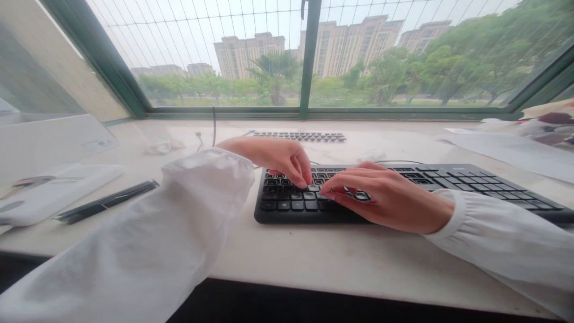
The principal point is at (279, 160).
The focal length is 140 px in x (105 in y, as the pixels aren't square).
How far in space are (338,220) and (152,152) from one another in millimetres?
479

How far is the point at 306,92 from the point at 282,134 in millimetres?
313

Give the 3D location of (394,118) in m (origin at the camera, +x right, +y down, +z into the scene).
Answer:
(0.576, -0.280, 0.695)

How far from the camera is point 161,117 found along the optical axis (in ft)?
2.833

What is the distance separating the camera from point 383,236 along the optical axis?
16.5cm

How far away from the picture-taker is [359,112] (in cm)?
70.2

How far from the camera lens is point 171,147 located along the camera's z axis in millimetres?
391

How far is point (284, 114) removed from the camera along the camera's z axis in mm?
729

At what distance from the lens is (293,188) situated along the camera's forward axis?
226 mm

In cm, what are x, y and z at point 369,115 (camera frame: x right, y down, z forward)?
(45.6, -30.5, 70.4)

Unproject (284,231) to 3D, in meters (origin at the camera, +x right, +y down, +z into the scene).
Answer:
(0.006, 0.115, 0.170)

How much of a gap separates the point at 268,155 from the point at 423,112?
2.993ft

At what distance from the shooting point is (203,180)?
0.408 ft

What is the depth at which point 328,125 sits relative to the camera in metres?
0.646

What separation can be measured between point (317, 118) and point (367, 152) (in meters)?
0.470

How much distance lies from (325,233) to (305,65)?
2.391ft

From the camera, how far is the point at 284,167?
0.194 m

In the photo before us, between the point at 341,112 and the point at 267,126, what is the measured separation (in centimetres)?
38.3
